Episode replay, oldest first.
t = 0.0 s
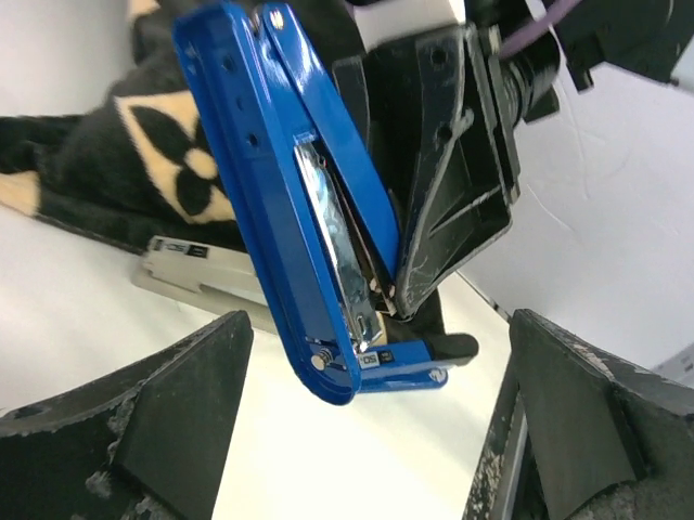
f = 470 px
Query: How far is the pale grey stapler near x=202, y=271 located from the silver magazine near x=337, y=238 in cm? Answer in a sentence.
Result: The distance separating the pale grey stapler near x=202, y=271 and the silver magazine near x=337, y=238 is roughly 23 centimeters.
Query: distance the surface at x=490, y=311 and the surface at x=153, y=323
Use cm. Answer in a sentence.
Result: The surface at x=490, y=311 and the surface at x=153, y=323 are 46 centimeters apart.
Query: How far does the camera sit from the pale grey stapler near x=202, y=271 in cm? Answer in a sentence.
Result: Looking through the camera, the pale grey stapler near x=202, y=271 is about 38 centimeters away.
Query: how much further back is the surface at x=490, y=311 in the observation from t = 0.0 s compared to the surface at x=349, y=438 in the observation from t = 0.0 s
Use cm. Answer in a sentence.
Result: The depth of the surface at x=490, y=311 in the observation from t = 0.0 s exceeds that of the surface at x=349, y=438 in the observation from t = 0.0 s by 27 centimeters.
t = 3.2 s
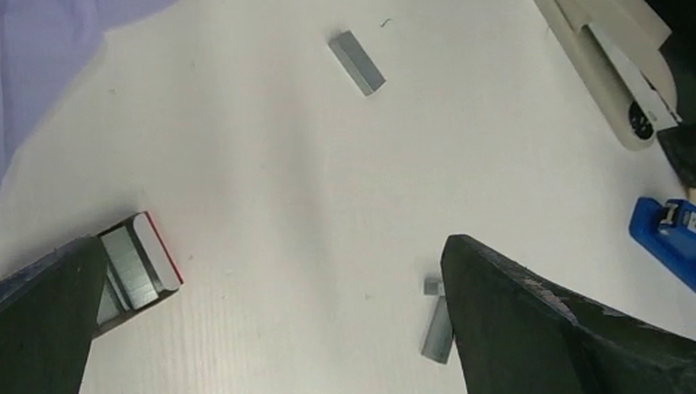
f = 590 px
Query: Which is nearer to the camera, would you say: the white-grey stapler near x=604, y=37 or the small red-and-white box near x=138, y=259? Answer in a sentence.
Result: In the comparison between the white-grey stapler near x=604, y=37 and the small red-and-white box near x=138, y=259, the closer to the camera is the small red-and-white box.
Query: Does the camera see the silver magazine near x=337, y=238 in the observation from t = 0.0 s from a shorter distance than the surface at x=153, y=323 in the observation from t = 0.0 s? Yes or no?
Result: yes
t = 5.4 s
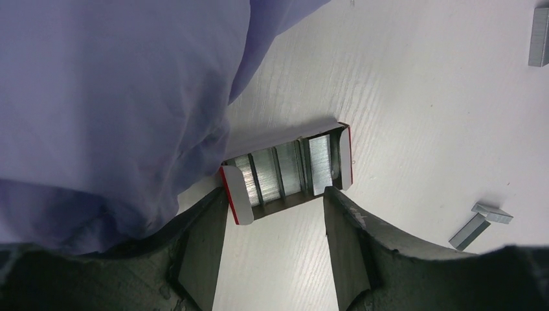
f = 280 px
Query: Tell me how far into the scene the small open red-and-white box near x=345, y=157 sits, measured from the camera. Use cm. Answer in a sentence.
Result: The estimated depth of the small open red-and-white box near x=345, y=157 from the camera is 16 centimeters.
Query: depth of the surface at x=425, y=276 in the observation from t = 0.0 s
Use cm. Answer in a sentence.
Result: The z-distance from the camera to the surface at x=425, y=276 in the observation from t = 0.0 s is 22 centimeters.
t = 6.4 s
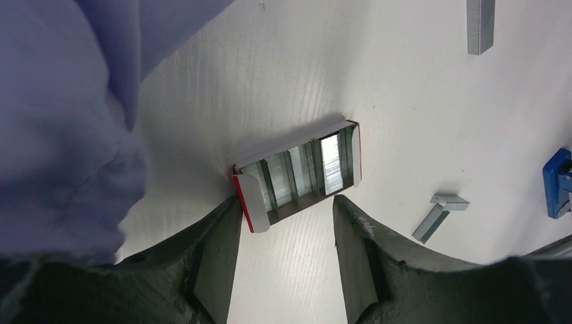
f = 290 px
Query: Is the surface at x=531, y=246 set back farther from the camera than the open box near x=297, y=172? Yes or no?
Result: yes
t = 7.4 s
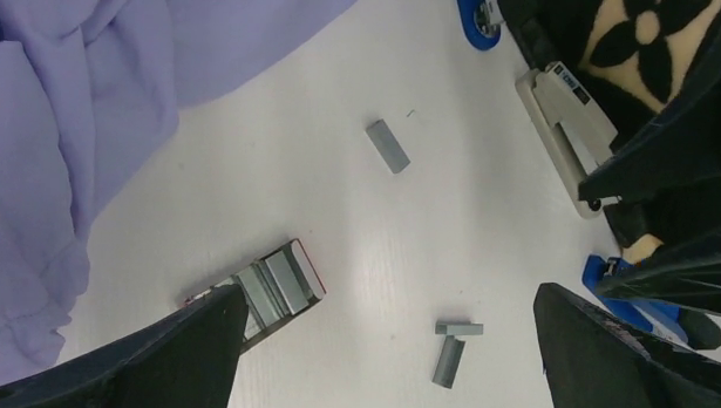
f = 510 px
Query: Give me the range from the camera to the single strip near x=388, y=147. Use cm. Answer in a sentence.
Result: Judging by eye, the single strip near x=388, y=147 is 35 centimeters from the camera.
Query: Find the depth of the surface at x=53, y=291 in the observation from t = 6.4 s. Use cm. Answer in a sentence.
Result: The surface at x=53, y=291 in the observation from t = 6.4 s is at a depth of 4 centimeters.
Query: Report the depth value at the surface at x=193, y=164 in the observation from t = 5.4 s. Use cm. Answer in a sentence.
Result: The surface at x=193, y=164 in the observation from t = 5.4 s sits 13 centimeters from the camera.
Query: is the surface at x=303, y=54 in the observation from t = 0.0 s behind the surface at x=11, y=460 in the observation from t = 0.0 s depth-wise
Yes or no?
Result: yes
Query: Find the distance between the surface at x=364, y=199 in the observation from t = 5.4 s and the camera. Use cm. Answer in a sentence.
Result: The surface at x=364, y=199 in the observation from t = 5.4 s lies at roughly 18 centimeters from the camera.
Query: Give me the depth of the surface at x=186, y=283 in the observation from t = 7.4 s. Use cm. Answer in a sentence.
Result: The camera sees the surface at x=186, y=283 in the observation from t = 7.4 s at a depth of 27 centimeters.
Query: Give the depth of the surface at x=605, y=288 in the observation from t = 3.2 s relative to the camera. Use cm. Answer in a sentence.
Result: The image puts the surface at x=605, y=288 in the observation from t = 3.2 s at a depth of 42 centimeters.
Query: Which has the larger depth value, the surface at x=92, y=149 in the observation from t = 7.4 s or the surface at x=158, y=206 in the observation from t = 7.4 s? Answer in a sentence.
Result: Of the surface at x=92, y=149 in the observation from t = 7.4 s and the surface at x=158, y=206 in the observation from t = 7.4 s, the one sitting further away is the surface at x=158, y=206 in the observation from t = 7.4 s.
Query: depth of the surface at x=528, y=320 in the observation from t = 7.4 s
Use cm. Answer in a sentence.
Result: The range from the camera to the surface at x=528, y=320 in the observation from t = 7.4 s is 41 centimeters.
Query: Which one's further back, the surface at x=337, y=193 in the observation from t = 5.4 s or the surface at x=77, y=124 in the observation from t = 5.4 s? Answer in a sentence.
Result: Between the surface at x=337, y=193 in the observation from t = 5.4 s and the surface at x=77, y=124 in the observation from t = 5.4 s, the object deeper in the scene is the surface at x=337, y=193 in the observation from t = 5.4 s.
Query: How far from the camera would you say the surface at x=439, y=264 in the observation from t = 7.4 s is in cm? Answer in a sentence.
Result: Seen from the camera, the surface at x=439, y=264 in the observation from t = 7.4 s lies at a depth of 37 centimeters.
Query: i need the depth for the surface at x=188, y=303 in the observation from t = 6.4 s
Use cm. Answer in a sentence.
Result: Measured from the camera, the surface at x=188, y=303 in the observation from t = 6.4 s is 7 centimeters away.
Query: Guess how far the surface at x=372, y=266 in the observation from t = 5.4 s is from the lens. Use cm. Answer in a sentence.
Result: The estimated depth of the surface at x=372, y=266 in the observation from t = 5.4 s from the camera is 7 centimeters.
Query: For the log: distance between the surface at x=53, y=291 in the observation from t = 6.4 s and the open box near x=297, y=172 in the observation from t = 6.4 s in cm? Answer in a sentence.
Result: distance from the surface at x=53, y=291 in the observation from t = 6.4 s to the open box near x=297, y=172 in the observation from t = 6.4 s is roughly 12 centimeters
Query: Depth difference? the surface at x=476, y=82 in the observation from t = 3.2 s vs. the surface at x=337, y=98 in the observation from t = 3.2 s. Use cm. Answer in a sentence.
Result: The distance from the camera to the surface at x=476, y=82 in the observation from t = 3.2 s minus the distance to the surface at x=337, y=98 in the observation from t = 3.2 s comes out to 5 centimeters.
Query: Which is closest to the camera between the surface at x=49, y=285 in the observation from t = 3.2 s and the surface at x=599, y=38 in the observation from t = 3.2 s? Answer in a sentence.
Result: When the surface at x=49, y=285 in the observation from t = 3.2 s and the surface at x=599, y=38 in the observation from t = 3.2 s are compared by distance to the camera, the closer is the surface at x=49, y=285 in the observation from t = 3.2 s.
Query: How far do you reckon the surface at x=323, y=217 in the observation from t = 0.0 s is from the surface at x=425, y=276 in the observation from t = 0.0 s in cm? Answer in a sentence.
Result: The direct distance between the surface at x=323, y=217 in the observation from t = 0.0 s and the surface at x=425, y=276 in the observation from t = 0.0 s works out to 6 centimeters.
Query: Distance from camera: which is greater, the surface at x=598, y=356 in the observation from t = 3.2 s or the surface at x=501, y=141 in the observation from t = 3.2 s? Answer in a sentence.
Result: In terms of distance to the camera, between the surface at x=598, y=356 in the observation from t = 3.2 s and the surface at x=501, y=141 in the observation from t = 3.2 s the larger belongs to the surface at x=501, y=141 in the observation from t = 3.2 s.
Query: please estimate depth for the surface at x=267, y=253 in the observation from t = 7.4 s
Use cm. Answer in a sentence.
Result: The distance from the camera to the surface at x=267, y=253 in the observation from t = 7.4 s is 30 centimeters.
